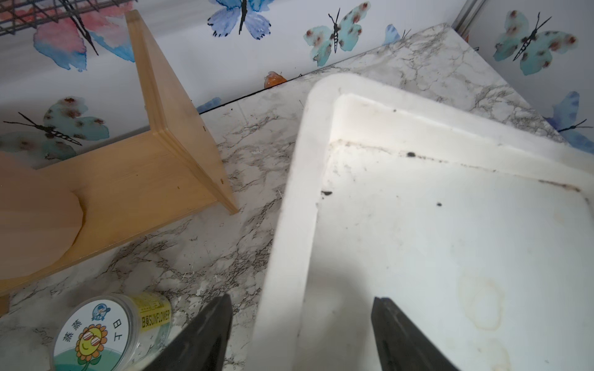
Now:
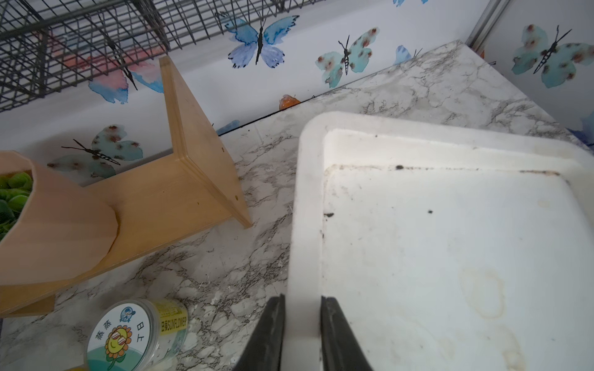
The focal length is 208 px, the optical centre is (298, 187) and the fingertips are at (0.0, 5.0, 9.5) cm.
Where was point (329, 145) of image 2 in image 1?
[339, 112]
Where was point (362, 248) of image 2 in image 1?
[357, 234]
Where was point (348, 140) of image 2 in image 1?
[361, 110]
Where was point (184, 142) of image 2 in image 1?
[162, 113]
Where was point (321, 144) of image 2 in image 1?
[331, 107]
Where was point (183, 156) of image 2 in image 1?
[162, 129]
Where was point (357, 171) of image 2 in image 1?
[365, 151]
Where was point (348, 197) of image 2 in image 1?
[350, 177]
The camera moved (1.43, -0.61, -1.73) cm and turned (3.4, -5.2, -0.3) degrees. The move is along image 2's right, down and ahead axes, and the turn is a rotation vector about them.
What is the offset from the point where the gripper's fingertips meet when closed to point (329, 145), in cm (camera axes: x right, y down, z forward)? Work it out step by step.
In image 1: (339, 112)
Lens distortion: small
Without the rotation = (339, 112) rotated by (-3.4, 5.2, 0.3) degrees = (358, 124)
Disparity in x = 358 - 329 = 29 px
Pixels from centre = 358 - 298 = 60 px
Depth = (focal length * move right - pixels from centre * move ahead) / disparity = (208 * 1.43 - 60 * (-1.73)) / 29 = (297.44 - (-103.8)) / 29 = 401.24 / 29 = 13.8 cm
Right of the camera = (x - centre x) * depth / focal length = (329 - 298) * 13.8 / 208 = 2.1 cm
Down from the camera = (y - centre y) * depth / focal length = (145 - 187) * 13.8 / 208 = -2.8 cm
From the fingertips = (right, down, depth) - fingertips = (2.1, -2.8, 13.8) - (0.0, 5.0, 9.5) = (2.1, -7.8, 4.3) cm
If I closed now, would that point be between the fingertips? no
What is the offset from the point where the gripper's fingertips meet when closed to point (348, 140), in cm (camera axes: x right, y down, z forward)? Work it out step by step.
In image 1: (361, 110)
Lens distortion: small
Without the rotation = (361, 110) rotated by (-3.4, 5.2, 0.3) degrees = (381, 122)
Disparity in x = 381 - 348 = 33 px
Pixels from centre = 381 - 298 = 83 px
Depth = (focal length * move right - pixels from centre * move ahead) / disparity = (208 * 1.43 - 83 * (-1.73)) / 33 = (297.44 - (-143.59)) / 33 = 441.03 / 33 = 13.4 cm
Right of the camera = (x - centre x) * depth / focal length = (348 - 298) * 13.4 / 208 = 3.2 cm
Down from the camera = (y - centre y) * depth / focal length = (140 - 187) * 13.4 / 208 = -3.0 cm
From the fingertips = (right, down, depth) - fingertips = (3.2, -3.0, 13.4) - (0.0, 5.0, 9.5) = (3.2, -8.0, 3.9) cm
If I closed now, would that point be between the fingertips? no
